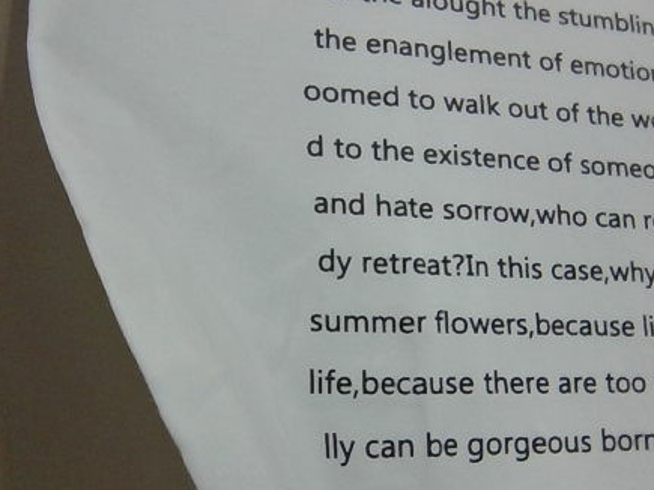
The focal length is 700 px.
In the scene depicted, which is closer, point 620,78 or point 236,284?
point 236,284

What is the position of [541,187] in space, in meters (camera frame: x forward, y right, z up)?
(0.297, 0.088, 0.024)

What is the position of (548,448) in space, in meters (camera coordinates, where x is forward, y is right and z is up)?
(0.271, 0.083, -0.077)

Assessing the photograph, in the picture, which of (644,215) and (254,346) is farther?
(644,215)

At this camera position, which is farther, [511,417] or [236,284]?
[511,417]

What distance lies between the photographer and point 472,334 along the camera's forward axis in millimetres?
273

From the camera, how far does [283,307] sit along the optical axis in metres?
0.252

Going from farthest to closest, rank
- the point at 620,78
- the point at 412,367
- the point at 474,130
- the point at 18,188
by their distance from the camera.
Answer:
the point at 620,78 → the point at 474,130 → the point at 412,367 → the point at 18,188

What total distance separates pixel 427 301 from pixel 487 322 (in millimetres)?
26

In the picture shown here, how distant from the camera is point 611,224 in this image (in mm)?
303

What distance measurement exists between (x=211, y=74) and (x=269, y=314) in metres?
0.094

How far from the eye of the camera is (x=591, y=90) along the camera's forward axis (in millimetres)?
314

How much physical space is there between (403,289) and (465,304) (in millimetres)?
26

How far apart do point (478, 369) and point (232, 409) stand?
0.101 metres

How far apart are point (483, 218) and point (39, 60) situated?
17.9cm

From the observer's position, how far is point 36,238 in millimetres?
235

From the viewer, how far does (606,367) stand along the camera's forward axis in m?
0.286

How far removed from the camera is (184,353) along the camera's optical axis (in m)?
0.224

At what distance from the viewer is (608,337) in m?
0.290

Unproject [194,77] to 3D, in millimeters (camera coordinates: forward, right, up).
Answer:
(262, -50, 63)

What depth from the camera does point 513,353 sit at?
0.276 m

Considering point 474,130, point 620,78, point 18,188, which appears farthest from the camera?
point 620,78

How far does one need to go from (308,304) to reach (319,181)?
0.048 metres
